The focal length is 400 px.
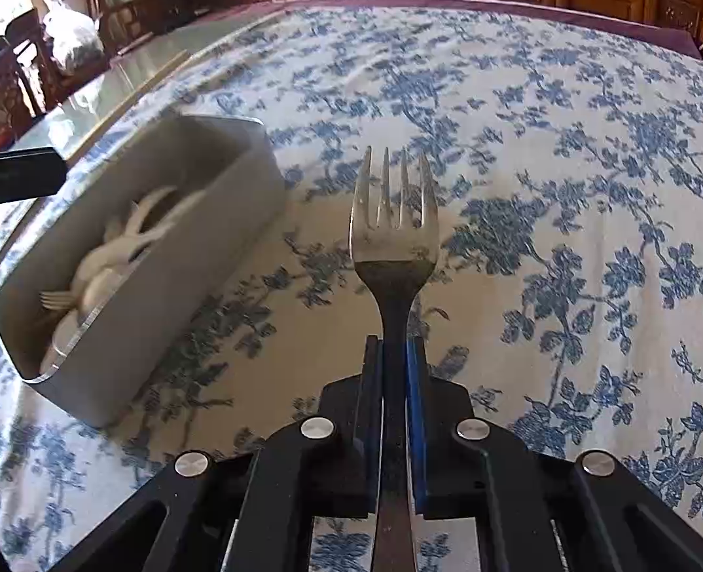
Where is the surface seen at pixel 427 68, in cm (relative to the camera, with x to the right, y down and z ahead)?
(7.5, -22.5, 37.0)

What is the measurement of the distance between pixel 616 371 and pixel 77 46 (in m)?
2.137

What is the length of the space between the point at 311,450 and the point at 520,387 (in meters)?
0.119

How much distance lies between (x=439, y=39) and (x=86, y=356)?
1.599ft

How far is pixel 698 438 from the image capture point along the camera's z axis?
0.398 feet

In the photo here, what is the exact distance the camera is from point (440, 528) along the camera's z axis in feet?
0.438

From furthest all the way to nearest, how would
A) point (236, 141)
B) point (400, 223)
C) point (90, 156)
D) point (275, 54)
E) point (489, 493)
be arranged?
point (275, 54)
point (90, 156)
point (236, 141)
point (400, 223)
point (489, 493)

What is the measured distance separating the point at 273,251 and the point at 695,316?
0.246m

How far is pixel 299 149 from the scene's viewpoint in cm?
30.8

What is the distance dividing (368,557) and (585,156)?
0.927 feet

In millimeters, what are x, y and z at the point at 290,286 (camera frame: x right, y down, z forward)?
(-34, 1, 222)

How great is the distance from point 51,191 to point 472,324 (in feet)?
0.673

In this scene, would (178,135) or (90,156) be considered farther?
(90,156)

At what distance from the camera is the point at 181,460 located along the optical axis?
72 mm

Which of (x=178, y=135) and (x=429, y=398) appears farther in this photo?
(x=178, y=135)

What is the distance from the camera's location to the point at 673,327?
157mm

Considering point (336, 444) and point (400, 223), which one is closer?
point (336, 444)

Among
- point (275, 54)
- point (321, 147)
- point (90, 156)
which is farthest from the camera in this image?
point (275, 54)

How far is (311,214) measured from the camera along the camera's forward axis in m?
0.256

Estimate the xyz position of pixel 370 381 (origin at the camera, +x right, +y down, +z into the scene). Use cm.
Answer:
(0.4, 2.4, 9.9)

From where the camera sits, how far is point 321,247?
0.236 meters

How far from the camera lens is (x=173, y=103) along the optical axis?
428 mm

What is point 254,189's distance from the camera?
0.231m
